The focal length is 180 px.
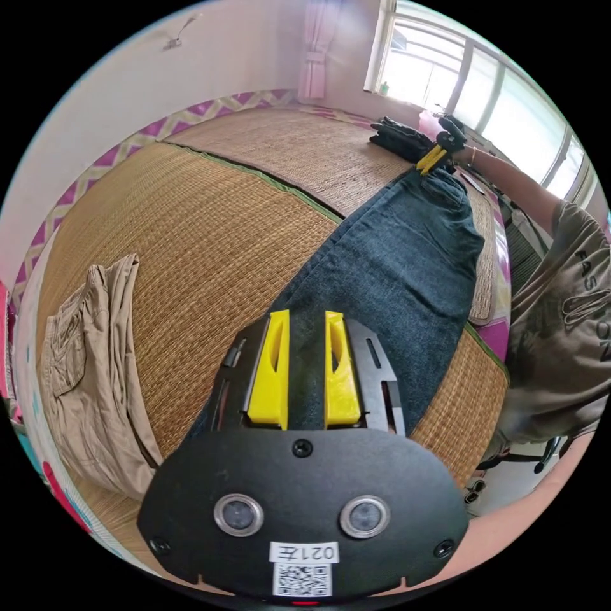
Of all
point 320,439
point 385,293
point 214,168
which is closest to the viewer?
point 320,439

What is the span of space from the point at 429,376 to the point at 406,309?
4.22 inches

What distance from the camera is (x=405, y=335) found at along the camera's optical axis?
23.7cm

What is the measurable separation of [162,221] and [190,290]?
247 mm

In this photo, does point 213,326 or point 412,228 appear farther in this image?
point 412,228

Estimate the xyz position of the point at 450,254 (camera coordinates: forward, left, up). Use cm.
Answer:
(31.6, -32.3, 12.6)

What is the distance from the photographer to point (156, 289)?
242mm

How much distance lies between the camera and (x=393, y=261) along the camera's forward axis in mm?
290

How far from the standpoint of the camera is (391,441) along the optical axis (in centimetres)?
4.6

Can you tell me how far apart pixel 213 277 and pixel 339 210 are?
0.28 metres

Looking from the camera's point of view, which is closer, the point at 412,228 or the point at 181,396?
the point at 181,396

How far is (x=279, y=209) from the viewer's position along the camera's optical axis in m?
0.32

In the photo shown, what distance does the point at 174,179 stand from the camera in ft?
1.28

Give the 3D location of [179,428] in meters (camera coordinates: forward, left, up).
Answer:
(0.172, 0.171, -0.156)

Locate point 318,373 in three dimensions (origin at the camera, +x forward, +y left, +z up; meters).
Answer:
(0.210, -0.014, -0.077)

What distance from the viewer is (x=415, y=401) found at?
199 mm

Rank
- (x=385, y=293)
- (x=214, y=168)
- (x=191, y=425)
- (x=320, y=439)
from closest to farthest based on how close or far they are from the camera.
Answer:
(x=320, y=439), (x=191, y=425), (x=385, y=293), (x=214, y=168)

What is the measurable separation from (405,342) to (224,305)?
0.861 ft

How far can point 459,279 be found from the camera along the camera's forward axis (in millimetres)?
292

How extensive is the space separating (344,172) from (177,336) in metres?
0.57

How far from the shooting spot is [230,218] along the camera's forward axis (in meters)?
0.31

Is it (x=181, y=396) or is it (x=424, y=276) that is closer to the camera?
(x=181, y=396)

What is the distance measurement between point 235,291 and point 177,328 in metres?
0.10
